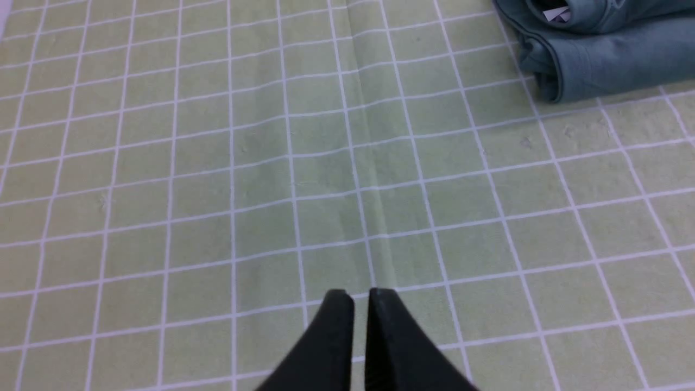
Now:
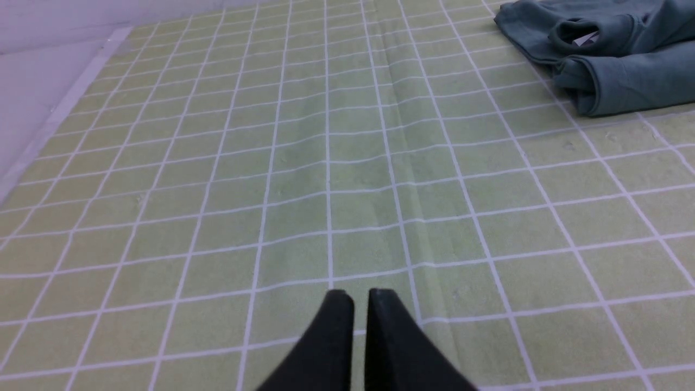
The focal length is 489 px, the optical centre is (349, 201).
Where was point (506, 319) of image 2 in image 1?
[458, 349]
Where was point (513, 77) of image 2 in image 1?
[479, 35]
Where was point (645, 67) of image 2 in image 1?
[610, 61]
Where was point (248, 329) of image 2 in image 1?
[234, 358]
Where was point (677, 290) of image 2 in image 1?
[602, 320]
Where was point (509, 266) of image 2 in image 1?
[463, 291]
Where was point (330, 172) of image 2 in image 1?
[295, 170]
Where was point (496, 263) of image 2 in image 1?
[452, 287]
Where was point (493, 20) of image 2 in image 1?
out of view
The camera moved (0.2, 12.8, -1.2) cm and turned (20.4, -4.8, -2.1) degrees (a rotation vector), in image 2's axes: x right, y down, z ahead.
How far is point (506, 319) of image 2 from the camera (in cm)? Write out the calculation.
Same point in image 1: (458, 349)
Lens distortion: small
With the camera's turn undone = (458, 349) rotated by (-20.4, 4.8, 2.1) degrees = (519, 586)
Disparity in y = 586 - 319 = 267 px
Pixels from centre = 586 - 201 = 385 px
Depth = (focal length × move down - pixels from centre × move ahead) / disparity = (489 × 12.8 - 385 × (-1.2)) / 267 = (6259.2 - (-462)) / 267 = 6721.2 / 267 = 25.2 cm
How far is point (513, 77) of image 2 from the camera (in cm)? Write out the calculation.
Same point in image 1: (479, 35)
Lens distortion: small
With the camera's turn undone = (479, 35) rotated by (-20.4, 4.8, 2.1) degrees = (519, 219)
Disparity in y = 219 - 77 = 142 px
Pixels from centre = 219 - 201 = 18 px
Depth = (focal length × move down - pixels from centre × move ahead) / disparity = (489 × 12.8 - 18 × (-1.2)) / 142 = (6259.2 - (-21.6)) / 142 = 6280.8 / 142 = 44.2 cm
